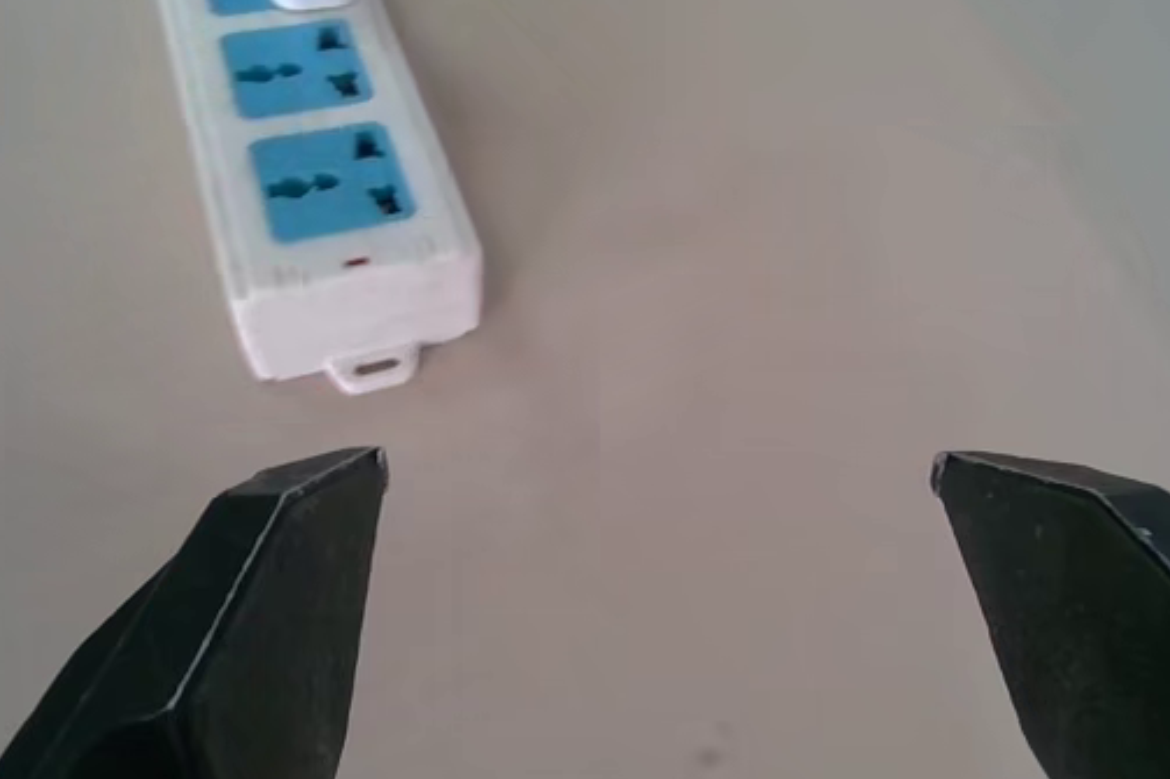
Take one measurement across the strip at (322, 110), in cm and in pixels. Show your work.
Physical size ≈ 5.8 cm
Edge pixels: (192, 145), (414, 86)
Size in the image = √((414 - 192)² + (145 - 86)²) = 230 px
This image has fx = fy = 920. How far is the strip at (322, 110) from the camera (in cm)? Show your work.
Depth = focal length · physical size / size in the image = 920 · 5.8 / 230 = 23.2 cm
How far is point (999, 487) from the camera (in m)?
0.092
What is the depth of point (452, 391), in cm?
24.0
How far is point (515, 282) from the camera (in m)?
0.263
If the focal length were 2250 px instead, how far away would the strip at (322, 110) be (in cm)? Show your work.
Depth = focal length · physical size / size in the image = 2250 · 5.8 / 230 = 56.7 cm
